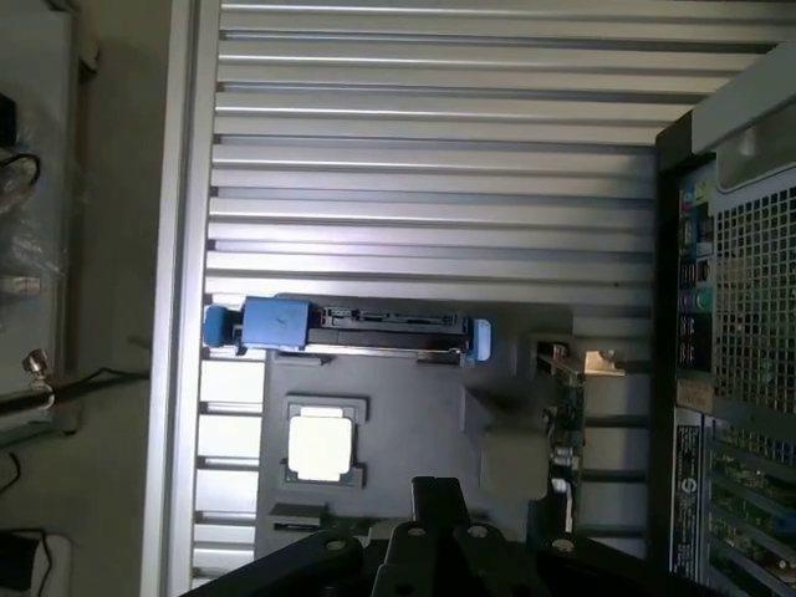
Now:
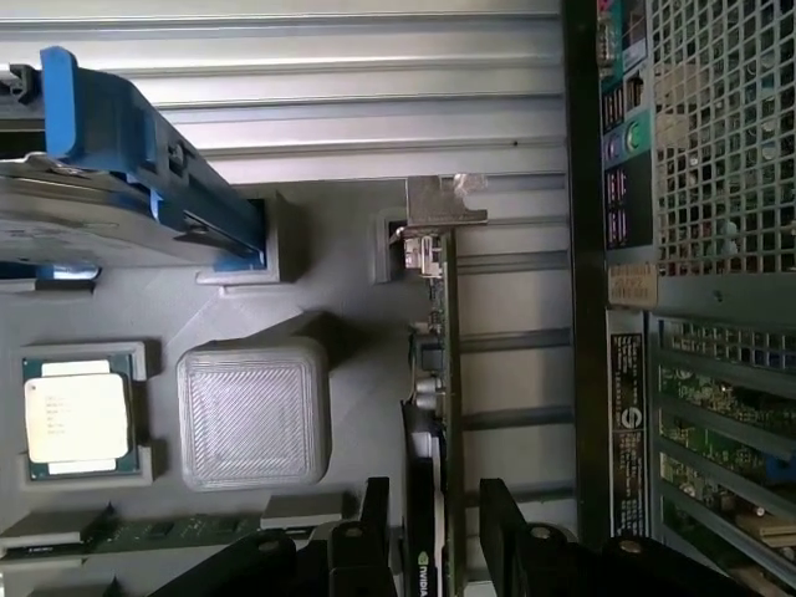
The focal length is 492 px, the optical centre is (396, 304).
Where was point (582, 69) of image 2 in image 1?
[667, 245]
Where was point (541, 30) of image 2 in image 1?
[639, 209]
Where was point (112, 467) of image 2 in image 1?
[337, 479]
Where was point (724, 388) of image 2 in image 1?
[758, 472]
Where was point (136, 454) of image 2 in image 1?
[352, 473]
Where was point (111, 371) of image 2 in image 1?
[343, 416]
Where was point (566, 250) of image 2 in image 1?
[648, 362]
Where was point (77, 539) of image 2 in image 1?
[317, 523]
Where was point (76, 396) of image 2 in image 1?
[322, 430]
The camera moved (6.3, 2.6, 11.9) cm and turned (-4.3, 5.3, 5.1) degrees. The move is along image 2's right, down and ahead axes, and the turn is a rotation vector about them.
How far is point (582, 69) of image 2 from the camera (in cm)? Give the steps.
In image 1: (667, 245)
Lens distortion: small
Corrected for the turn = (667, 245) rotated by (4.3, -5.3, -5.1) degrees = (606, 189)
Parallax in y = 189 − 69 = 120 px
Pixels from centre = 189 − 304 = -115 px
Depth = (focal length × move down − pixels from centre × move ahead) / parallax = (492 × 2.6 − (-115) × 11.9) / 120 = (1279.2 − (-1368.5)) / 120 = 2647.7 / 120 = 22.1 cm
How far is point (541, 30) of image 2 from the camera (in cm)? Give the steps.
In image 1: (639, 209)
Lens distortion: small
Corrected for the turn = (639, 209) rotated by (4.3, -5.3, -5.1) degrees = (578, 156)
Parallax in y = 156 − 30 = 126 px
Pixels from centre = 156 − 304 = -148 px
Depth = (focal length × move down − pixels from centre × move ahead) / parallax = (492 × 2.6 − (-148) × 11.9) / 126 = (1279.2 − (-1761.2)) / 126 = 3040.4 / 126 = 24.1 cm
